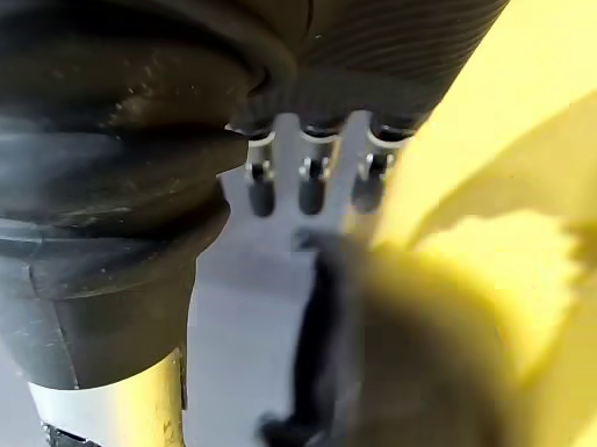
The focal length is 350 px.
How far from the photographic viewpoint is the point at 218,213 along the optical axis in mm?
77

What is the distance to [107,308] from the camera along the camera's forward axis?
66 mm

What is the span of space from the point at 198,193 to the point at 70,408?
0.059 metres

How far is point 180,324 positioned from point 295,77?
0.206ft

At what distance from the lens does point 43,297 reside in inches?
2.33

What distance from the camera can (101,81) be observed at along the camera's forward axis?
0.046 meters

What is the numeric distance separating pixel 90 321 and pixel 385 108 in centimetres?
8.7

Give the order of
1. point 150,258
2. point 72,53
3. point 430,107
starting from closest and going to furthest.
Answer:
point 72,53 < point 150,258 < point 430,107

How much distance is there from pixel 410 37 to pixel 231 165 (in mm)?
42

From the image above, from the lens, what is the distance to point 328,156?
17.2cm

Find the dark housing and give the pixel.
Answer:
(388, 396)

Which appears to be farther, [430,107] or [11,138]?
[430,107]

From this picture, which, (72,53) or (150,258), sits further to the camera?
(150,258)

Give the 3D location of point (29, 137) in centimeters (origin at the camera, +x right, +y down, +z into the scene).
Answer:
(-3.9, -1.3, 4.8)

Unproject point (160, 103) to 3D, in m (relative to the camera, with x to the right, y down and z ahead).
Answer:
(-0.021, -0.019, 0.054)

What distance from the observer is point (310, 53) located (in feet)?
0.229

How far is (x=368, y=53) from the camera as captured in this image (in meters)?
0.074

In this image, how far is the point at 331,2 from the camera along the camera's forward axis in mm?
59
